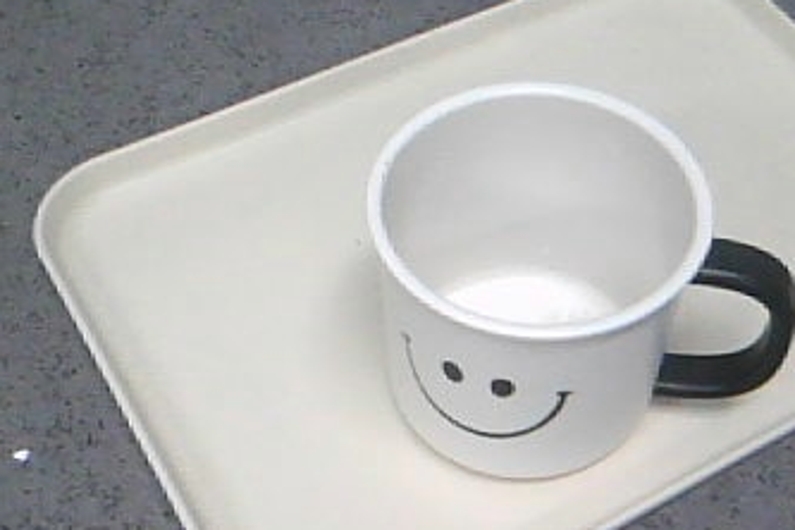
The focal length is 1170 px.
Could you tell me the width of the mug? About 0.100 m.
